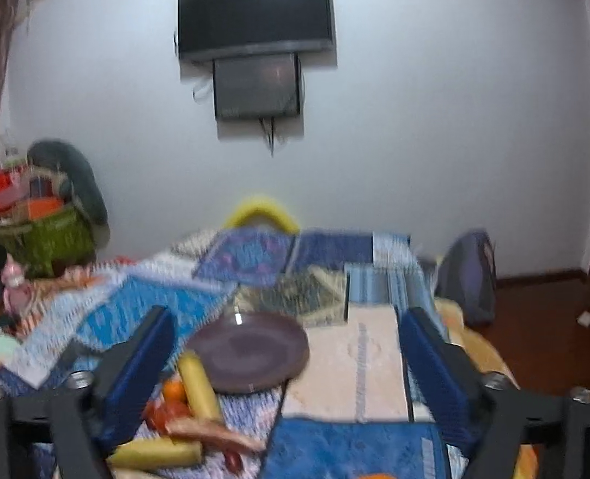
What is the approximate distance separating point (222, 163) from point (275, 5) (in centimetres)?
80.1

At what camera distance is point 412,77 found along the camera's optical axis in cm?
138.1

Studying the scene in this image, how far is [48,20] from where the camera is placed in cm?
131.7

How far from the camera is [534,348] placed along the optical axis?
47.88 inches

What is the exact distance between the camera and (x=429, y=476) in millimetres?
279

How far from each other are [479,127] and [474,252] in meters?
0.62

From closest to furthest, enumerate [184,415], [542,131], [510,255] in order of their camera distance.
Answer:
[184,415] → [542,131] → [510,255]

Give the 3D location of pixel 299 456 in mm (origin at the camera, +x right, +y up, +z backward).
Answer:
(7, -245, -323)

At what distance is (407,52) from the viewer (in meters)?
1.34

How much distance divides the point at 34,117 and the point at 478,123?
2.52m

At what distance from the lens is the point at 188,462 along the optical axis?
11.48 inches

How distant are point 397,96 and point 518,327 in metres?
1.28

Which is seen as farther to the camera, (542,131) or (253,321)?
(542,131)

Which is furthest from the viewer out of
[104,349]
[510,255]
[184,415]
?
[510,255]

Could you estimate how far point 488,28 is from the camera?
125.1cm

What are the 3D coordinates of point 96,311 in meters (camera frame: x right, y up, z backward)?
(-0.372, -0.138, -0.547)

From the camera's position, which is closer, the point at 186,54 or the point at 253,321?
the point at 253,321

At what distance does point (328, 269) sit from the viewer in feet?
2.46

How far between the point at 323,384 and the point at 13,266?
1.07 meters

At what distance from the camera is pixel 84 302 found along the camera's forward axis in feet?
1.86

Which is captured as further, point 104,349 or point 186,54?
point 186,54

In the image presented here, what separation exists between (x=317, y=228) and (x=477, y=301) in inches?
33.41

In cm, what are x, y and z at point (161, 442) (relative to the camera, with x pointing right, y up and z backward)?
(-14.3, -22.4, -29.9)
